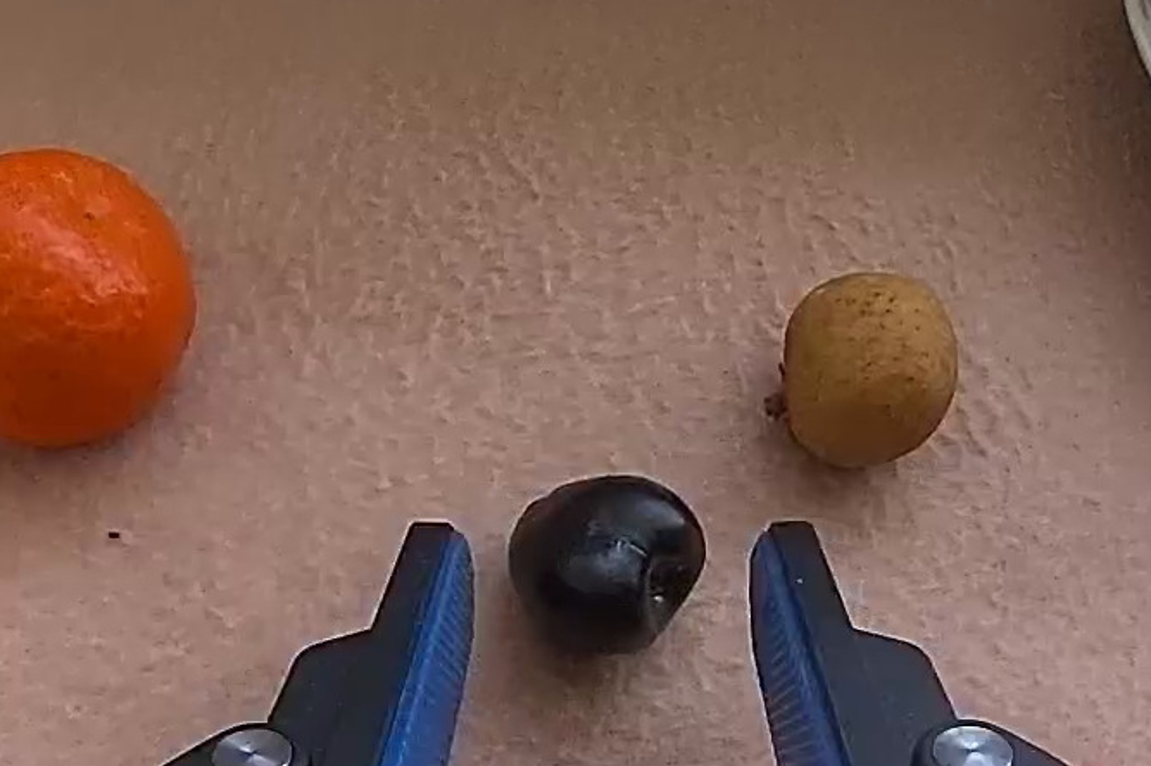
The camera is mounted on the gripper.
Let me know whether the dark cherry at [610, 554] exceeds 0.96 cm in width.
yes
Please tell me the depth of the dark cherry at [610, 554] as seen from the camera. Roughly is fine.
Somewhere near 5 in.
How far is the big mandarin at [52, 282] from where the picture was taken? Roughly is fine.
The camera is 5 in from the big mandarin at [52, 282].
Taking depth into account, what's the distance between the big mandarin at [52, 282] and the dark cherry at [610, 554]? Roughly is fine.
About 3 in apart.
